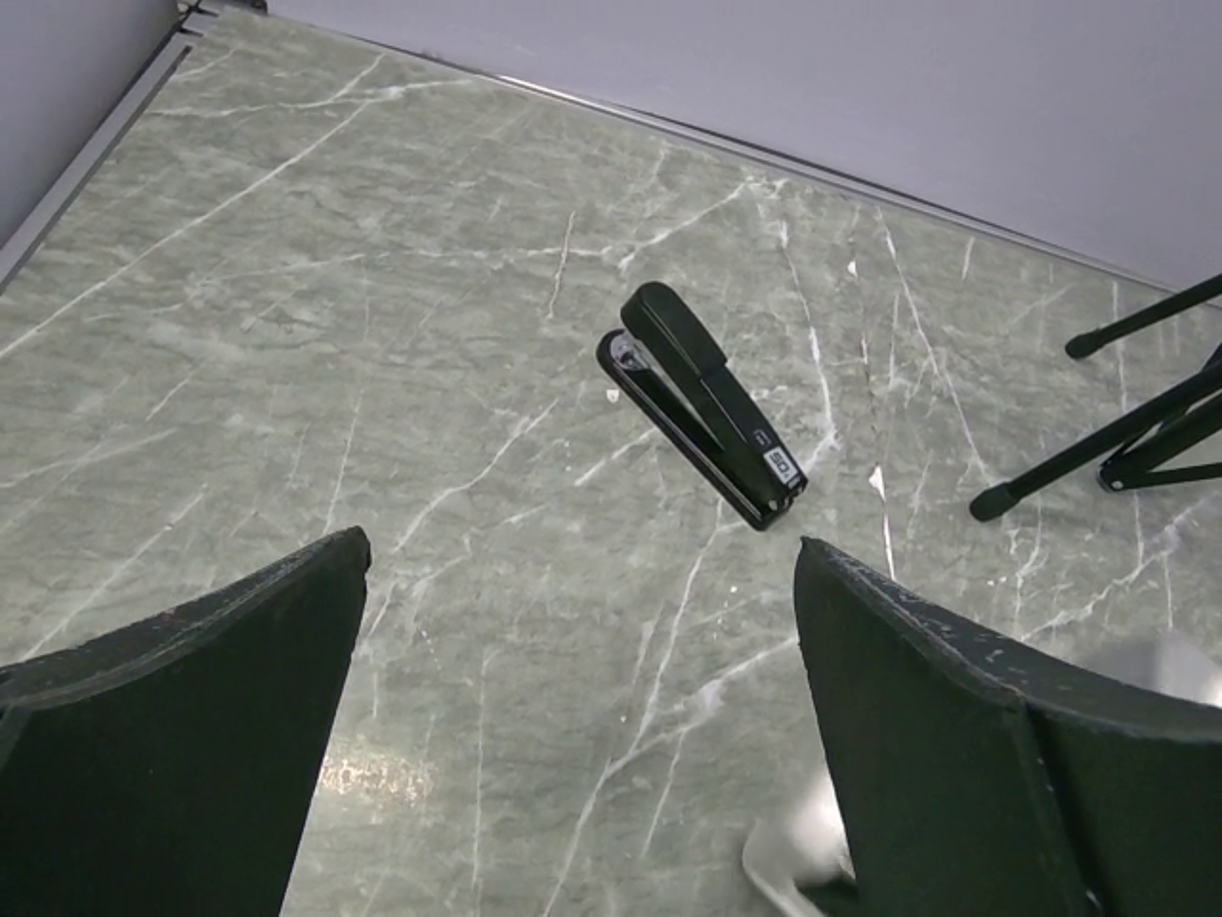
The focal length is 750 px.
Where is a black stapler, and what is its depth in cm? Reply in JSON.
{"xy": [663, 358], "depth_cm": 42.5}
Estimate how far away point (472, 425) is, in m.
0.41
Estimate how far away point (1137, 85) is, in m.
0.57
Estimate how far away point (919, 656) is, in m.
0.09
